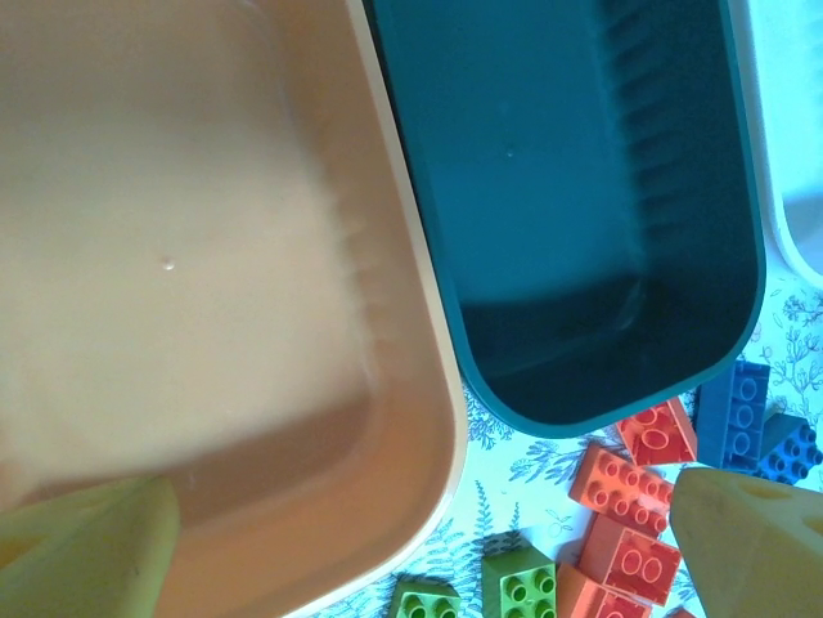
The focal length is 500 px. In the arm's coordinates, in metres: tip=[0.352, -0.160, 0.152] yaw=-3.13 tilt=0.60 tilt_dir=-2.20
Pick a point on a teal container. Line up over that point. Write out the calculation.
Teal container: pixel (575, 138)
Going straight down, the gripper lands at: (305, 396)
Error right in the image ~ 0.142 m
Error up in the image ~ 0.127 m
Image right, in the arm's axes = (cos(yaw), sin(yaw)) = (cos(-3.13), sin(-3.13)) = (-1.000, -0.012)
Image up, in the arm's axes = (-sin(yaw), cos(yaw)) = (0.012, -1.000)
Move = error right * image right + error up * image up = 0.142 * (-1.000, -0.012) + 0.127 * (0.012, -1.000) = (-0.140, -0.129) m
Target = tip + move = (0.352, -0.160) + (-0.140, -0.129) = (0.212, -0.289) m
Distance to move = sqrt((-0.140)**2 + (-0.129)**2) = 0.190 m
Already lined up (within 0.02 m)? 0.190 >= 0.02, so no
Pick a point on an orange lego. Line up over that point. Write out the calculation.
Orange lego: pixel (626, 492)
Going straight down, the gripper lands at: (305, 396)
Error right in the image ~ 0.173 m
Error up in the image ~ -0.064 m
Image right, in the arm's axes = (cos(yaw), sin(yaw)) = (cos(-3.13), sin(-3.13)) = (-1.000, -0.012)
Image up, in the arm's axes = (-sin(yaw), cos(yaw)) = (0.012, -1.000)
Move = error right * image right + error up * image up = 0.173 * (-1.000, -0.012) + (-0.064) * (0.012, -1.000) = (-0.174, 0.062) m
Target = tip + move = (0.352, -0.160) + (-0.174, 0.062) = (0.178, -0.098) m
Distance to move = sqrt((-0.174)**2 + 0.062**2) = 0.185 m
Already lined up (within 0.02 m)? 0.185 >= 0.02, so no
